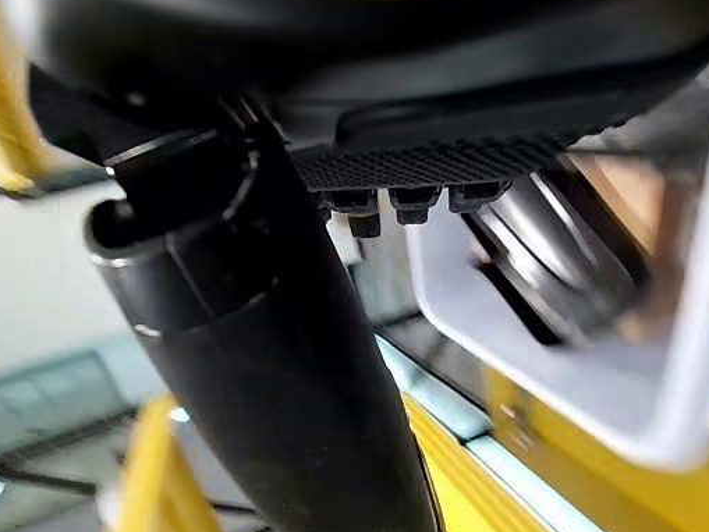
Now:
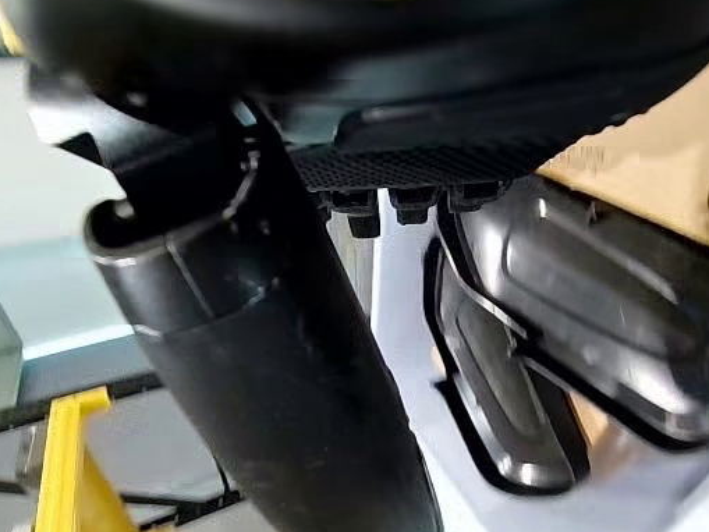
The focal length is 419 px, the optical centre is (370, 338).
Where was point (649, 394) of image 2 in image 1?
hidden
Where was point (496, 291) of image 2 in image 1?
hidden
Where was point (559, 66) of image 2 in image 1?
on the gripper
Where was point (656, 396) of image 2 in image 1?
hidden
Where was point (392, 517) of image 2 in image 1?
on the gripper
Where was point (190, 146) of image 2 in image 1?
on the gripper
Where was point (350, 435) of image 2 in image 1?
on the gripper
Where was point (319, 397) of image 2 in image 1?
on the gripper
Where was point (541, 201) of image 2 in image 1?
hidden
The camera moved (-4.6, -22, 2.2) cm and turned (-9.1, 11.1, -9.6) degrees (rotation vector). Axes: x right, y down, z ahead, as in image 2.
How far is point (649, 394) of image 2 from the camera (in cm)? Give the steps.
In image 1: hidden, so can't triangulate
Depth by eye ≈ 29.1 cm
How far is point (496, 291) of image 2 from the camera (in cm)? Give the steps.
In image 1: hidden, so can't triangulate
Depth by eye ≈ 37.7 cm
